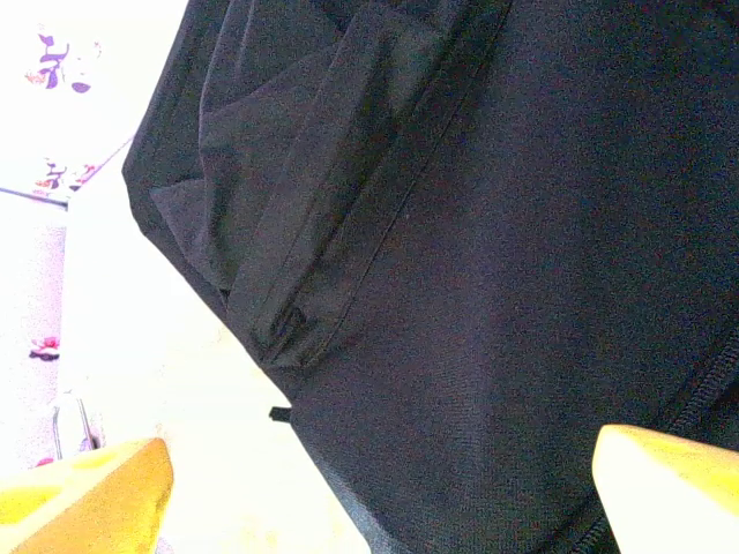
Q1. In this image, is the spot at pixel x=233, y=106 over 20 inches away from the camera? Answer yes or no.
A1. no

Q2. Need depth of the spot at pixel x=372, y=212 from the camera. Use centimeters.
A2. About 22.8 centimeters.

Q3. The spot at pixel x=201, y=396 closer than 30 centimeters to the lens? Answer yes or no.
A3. no

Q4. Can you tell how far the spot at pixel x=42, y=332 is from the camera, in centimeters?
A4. Close to 66.7 centimeters.

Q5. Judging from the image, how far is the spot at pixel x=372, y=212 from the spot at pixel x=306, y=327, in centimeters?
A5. Around 7.6 centimeters.

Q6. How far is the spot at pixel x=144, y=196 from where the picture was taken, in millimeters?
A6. Estimated at 351 millimeters.

